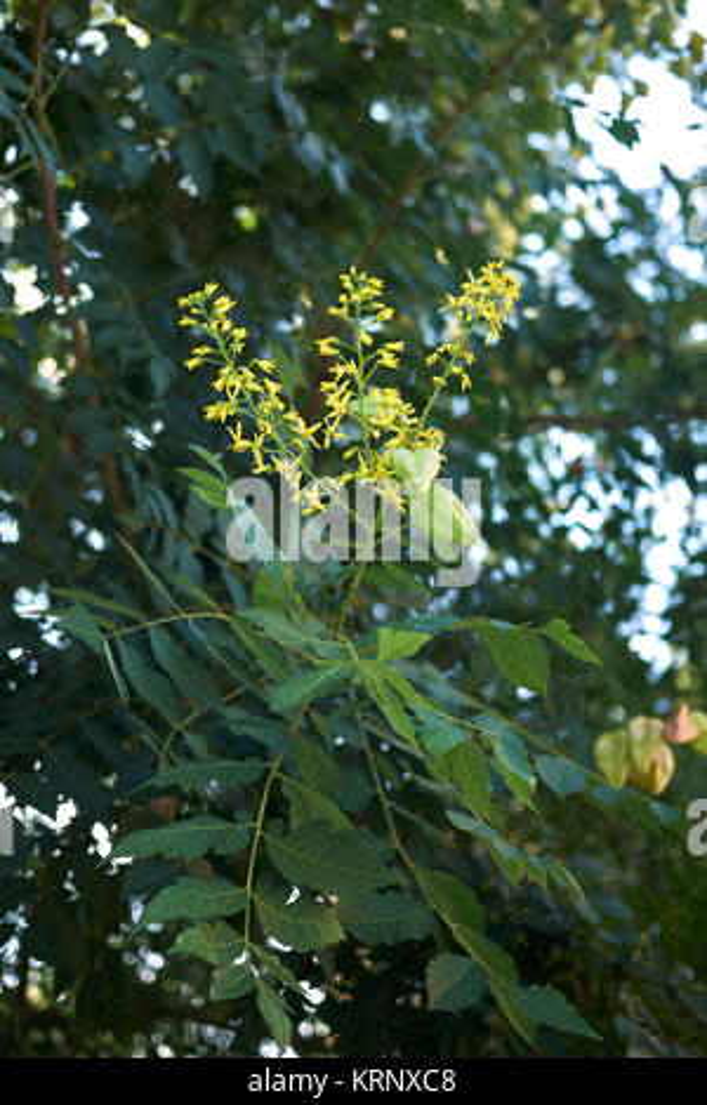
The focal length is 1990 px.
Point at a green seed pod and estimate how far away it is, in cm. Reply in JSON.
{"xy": [444, 519], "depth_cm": 108.0}
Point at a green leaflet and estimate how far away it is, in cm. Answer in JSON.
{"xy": [184, 839], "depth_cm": 110.2}
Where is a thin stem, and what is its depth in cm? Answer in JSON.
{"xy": [260, 821], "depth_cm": 113.8}
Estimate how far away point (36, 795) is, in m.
1.317
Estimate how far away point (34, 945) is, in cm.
137.7
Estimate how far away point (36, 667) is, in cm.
147.5
